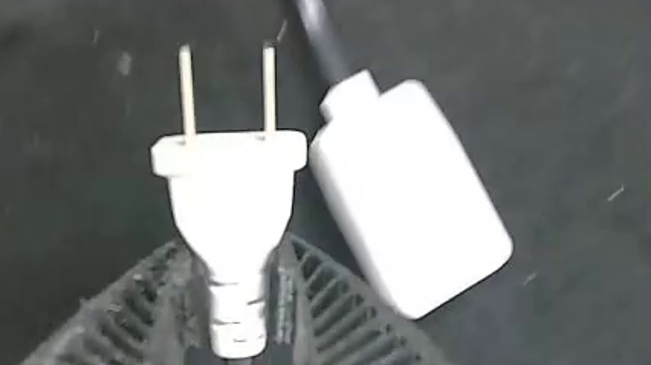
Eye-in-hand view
In the frame, is the white rectangular plastic outlet block near (407, 199) to the right or to the left of the white two-prong plug?
Right
camera-relative depth of the white rectangular plastic outlet block near (407, 199) versus the white two-prong plug: closer or farther?
Farther
In the robot's view, is the white rectangular plastic outlet block near (407, 199) narrower than 2 centimeters? Write 1 for yes and 0 for no.
0
